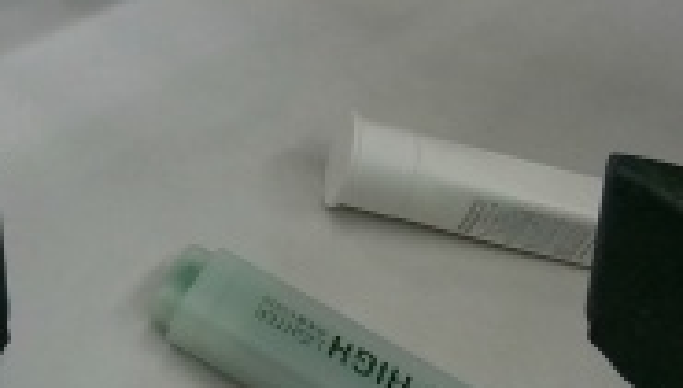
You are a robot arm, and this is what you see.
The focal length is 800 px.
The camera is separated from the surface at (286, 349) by 17.3 cm.
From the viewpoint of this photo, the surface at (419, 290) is 21.6 cm away.
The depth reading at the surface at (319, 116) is 25.4 cm.
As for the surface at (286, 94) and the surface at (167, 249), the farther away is the surface at (286, 94).
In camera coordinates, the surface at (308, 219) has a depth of 22.1 cm.
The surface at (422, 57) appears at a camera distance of 29.5 cm.
